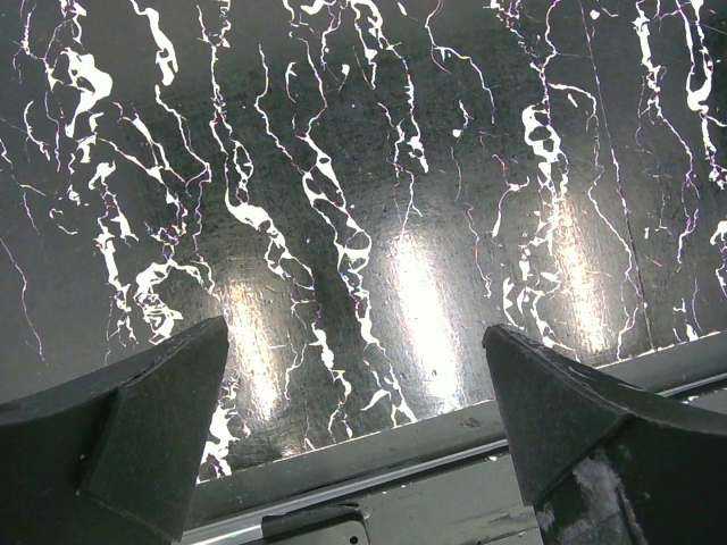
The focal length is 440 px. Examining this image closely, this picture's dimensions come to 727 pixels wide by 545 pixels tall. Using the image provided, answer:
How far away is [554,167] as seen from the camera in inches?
12.75

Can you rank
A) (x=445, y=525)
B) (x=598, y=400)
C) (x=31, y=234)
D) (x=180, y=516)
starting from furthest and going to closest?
(x=445, y=525), (x=31, y=234), (x=180, y=516), (x=598, y=400)

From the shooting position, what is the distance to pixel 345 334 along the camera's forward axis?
317 millimetres

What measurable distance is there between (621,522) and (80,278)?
33.1 cm

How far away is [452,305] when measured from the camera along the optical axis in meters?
0.322

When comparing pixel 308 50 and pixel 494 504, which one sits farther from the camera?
pixel 494 504

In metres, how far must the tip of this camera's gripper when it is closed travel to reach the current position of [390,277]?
0.170

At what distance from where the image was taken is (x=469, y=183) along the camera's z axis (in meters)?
0.319

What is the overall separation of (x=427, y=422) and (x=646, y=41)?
1.074 feet

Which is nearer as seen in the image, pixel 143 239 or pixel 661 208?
pixel 143 239

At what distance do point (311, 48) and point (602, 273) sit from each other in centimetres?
26.7

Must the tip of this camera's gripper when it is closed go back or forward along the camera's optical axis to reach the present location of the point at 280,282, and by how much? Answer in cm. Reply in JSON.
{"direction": "forward", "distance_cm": 16.2}

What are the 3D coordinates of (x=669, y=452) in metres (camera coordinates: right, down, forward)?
(0.044, 0.026, 0.064)

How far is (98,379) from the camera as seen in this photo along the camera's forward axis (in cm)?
8.9

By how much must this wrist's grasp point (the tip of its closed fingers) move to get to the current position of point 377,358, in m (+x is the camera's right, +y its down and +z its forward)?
(0.011, 0.039, 0.170)

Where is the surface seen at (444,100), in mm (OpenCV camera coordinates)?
(57, -126, 315)

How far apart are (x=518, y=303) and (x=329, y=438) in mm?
169

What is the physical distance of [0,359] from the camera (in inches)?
11.74

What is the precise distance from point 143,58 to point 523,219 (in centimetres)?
28.8

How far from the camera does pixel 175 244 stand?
11.99 inches

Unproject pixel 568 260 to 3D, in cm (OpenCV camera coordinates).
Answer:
(15.1, -1.2, 32.8)

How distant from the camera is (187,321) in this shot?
307 mm

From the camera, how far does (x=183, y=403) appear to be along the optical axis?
110mm

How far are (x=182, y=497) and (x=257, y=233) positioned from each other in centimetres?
21.8

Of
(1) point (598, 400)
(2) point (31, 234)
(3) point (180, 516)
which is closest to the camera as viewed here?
(1) point (598, 400)

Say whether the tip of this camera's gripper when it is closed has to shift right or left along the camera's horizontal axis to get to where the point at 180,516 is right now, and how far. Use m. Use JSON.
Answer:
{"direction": "left", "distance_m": 0.044}

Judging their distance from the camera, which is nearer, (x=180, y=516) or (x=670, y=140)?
(x=180, y=516)
